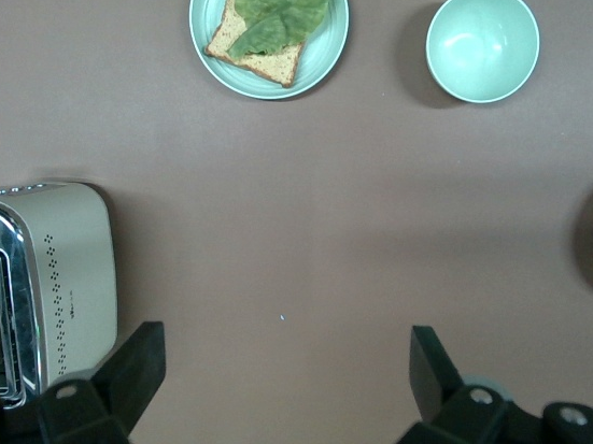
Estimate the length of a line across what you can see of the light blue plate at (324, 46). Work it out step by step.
Actual size ≈ 19.9 cm
Opposite edges: (189, 17), (348, 17)
Size in pixels = 348 − 189 = 159 px
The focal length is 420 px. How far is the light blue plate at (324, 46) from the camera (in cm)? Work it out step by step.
Depth = focal length × actual size ÷ size in pixels = 420 × 19.9 ÷ 159 = 52.6 cm
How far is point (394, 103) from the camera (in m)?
0.55
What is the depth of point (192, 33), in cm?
51.9
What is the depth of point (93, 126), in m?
0.56
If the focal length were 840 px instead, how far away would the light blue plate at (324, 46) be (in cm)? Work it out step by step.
Depth = focal length × actual size ÷ size in pixels = 840 × 19.9 ÷ 159 = 105.1 cm
